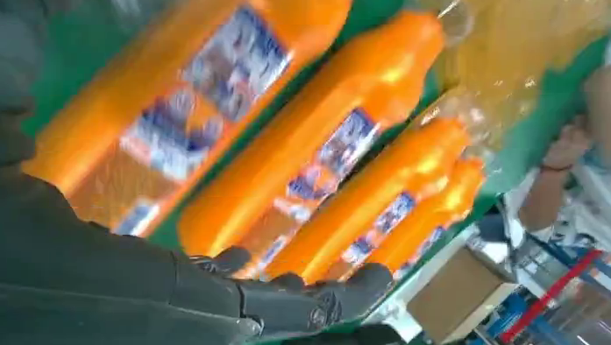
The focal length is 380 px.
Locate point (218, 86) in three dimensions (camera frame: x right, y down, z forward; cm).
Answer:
(-4.7, -4.7, 20.6)

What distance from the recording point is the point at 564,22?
0.498 meters

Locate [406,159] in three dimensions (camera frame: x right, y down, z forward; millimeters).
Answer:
(105, -13, 399)

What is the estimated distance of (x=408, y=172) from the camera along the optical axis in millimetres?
398

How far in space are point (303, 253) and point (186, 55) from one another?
0.268 metres

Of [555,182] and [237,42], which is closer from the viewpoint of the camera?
[237,42]

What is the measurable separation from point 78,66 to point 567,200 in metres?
1.034

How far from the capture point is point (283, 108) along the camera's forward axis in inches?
12.35

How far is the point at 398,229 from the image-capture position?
0.508 metres

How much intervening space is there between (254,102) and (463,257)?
833mm

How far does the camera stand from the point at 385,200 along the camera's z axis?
0.404 m

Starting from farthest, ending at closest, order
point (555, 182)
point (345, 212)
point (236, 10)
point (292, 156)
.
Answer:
1. point (555, 182)
2. point (345, 212)
3. point (292, 156)
4. point (236, 10)

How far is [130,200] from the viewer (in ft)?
0.697

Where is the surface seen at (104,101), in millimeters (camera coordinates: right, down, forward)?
(-104, -37, 194)

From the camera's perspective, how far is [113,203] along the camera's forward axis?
20.8cm

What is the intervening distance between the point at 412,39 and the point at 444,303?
30.53 inches

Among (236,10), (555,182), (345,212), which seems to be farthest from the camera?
(555,182)

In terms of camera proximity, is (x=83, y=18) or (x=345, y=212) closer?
(x=83, y=18)

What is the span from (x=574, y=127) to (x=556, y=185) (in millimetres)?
159

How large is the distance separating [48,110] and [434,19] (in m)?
0.288

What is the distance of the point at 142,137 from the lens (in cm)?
19.7

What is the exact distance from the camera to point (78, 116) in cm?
19.4

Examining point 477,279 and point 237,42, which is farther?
point 477,279
